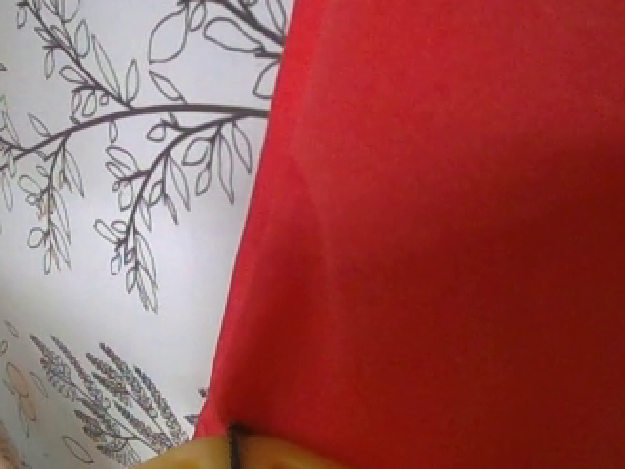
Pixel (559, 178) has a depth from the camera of 52 mm.
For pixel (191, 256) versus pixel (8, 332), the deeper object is pixel (8, 332).
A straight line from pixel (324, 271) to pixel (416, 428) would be 17 mm long.
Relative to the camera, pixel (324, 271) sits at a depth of 71 mm.
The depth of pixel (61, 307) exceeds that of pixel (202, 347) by 27 mm.
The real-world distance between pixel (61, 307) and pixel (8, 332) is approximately 33 mm.
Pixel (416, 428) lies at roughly 71 mm from the camera.
